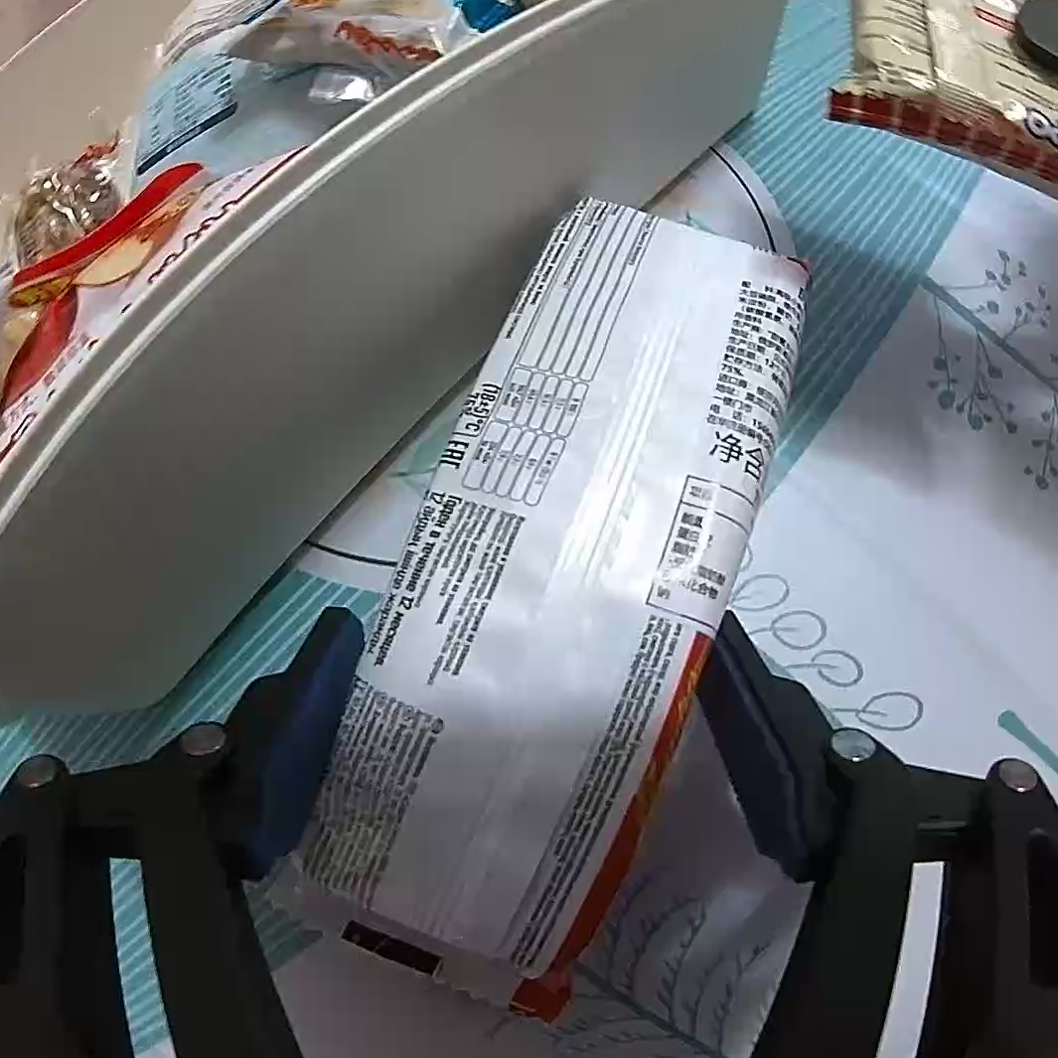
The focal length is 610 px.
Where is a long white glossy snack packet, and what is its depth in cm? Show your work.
Position in the image: (595, 509)
Edge pixels: (405, 540), (704, 653)
Size in the image = sqrt((704 - 405)**2 + (653 - 540)**2) = 320 px
True size ~ 5.4 cm
Depth = focal length * true size / size in the image = 610 * 5.4 / 320 = 10.3 cm
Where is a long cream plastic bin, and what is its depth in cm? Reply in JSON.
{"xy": [347, 350], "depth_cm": 10.7}
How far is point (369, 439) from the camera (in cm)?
13.5
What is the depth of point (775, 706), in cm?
8.3
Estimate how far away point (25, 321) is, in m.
0.086
